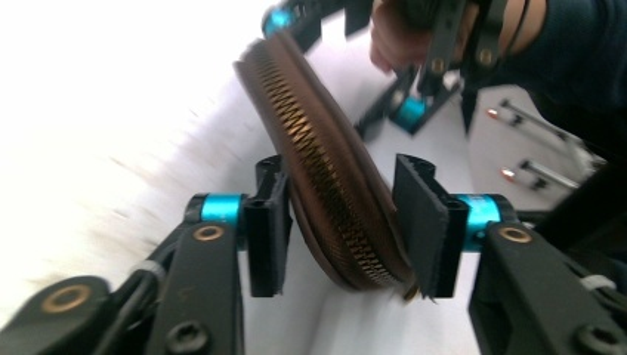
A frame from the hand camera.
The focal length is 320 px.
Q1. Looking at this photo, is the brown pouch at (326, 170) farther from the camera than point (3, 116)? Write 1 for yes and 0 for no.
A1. 0

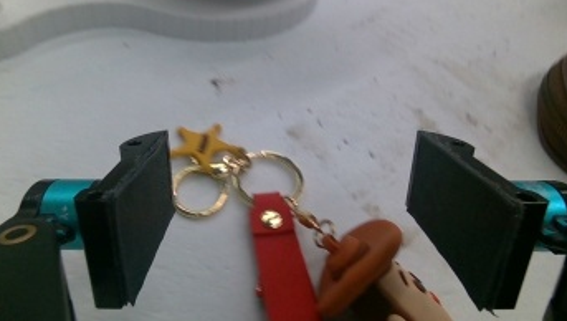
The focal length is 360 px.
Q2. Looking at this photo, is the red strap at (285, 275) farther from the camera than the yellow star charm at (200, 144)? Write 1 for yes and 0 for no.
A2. 0

